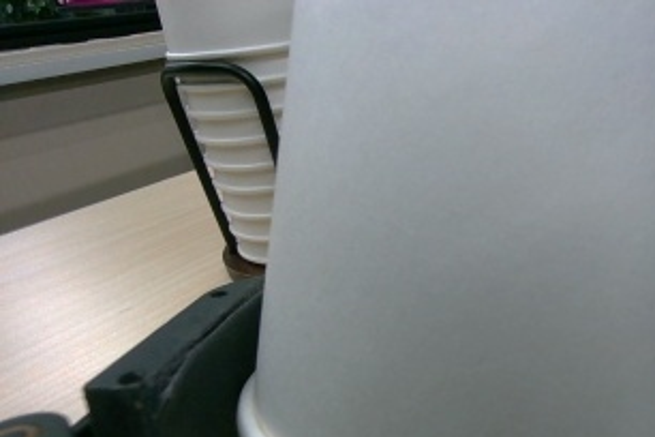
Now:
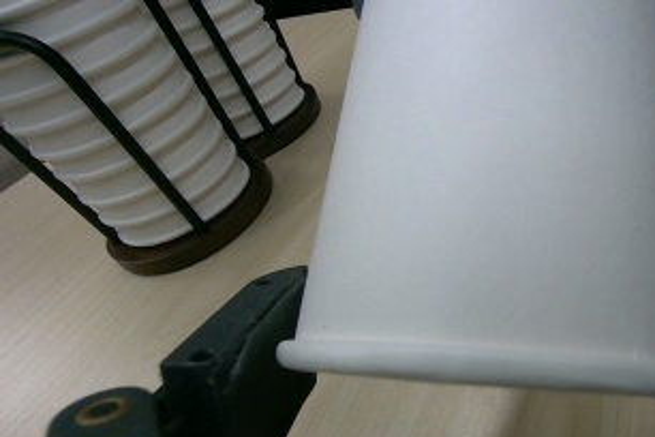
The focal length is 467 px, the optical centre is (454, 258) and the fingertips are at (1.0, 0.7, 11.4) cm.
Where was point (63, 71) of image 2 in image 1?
[260, 103]
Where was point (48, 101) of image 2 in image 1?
[236, 123]
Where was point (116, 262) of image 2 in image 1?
[225, 268]
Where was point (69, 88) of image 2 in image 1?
[258, 117]
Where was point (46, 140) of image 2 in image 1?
[219, 152]
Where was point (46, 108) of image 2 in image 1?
[232, 128]
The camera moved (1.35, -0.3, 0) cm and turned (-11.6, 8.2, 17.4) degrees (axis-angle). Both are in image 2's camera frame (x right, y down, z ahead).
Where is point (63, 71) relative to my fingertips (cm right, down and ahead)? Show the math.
Same point in image 1: (260, 103)
Lens distortion: small
With the camera's turn undone = (260, 103) rotated by (11.6, -8.2, -17.4) degrees = (95, 62)
Disparity in x = 95 - 63 = 32 px
Pixels from centre = 95 - 454 = -359 px
Depth = (focal length · move right - pixels from centre · move ahead) / disparity = (467 · 1.35 - (-359) · 0) / 32 = (630.45 - 0) / 32 = 630.45 / 32 = 19.7 cm
Right of the camera ≈ -16.7 cm
Down from the camera ≈ -8.0 cm
From the fingertips = (right, down, depth) - fingertips = (-16.7, -8.0, 19.7) - (1.0, 0.7, 11.4) = (-17.7, -8.7, 8.3) cm
If I closed now, would that point be between the fingertips? no
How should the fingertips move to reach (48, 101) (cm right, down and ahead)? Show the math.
Same point in image 1: (236, 123)
Lens distortion: small, but the parallax is too slight for a reliable depth
Estimated depth ≈ 20.6 cm
Right of the camera ≈ -18.1 cm
Down from the camera ≈ -7.0 cm
From the fingertips = (right, down, depth) - fingertips = (-18.1, -7.0, 20.6) - (1.0, 0.7, 11.4) = (-19.1, -7.7, 9.2) cm
If I closed now, would that point be between the fingertips? no
